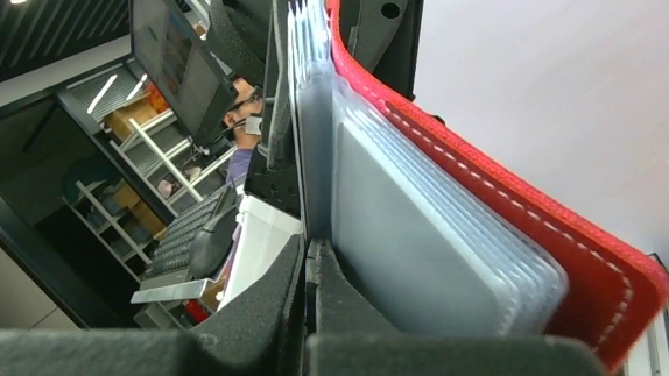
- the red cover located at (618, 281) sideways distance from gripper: Right 4.6 centimeters.
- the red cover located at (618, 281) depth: 6.9 centimeters.
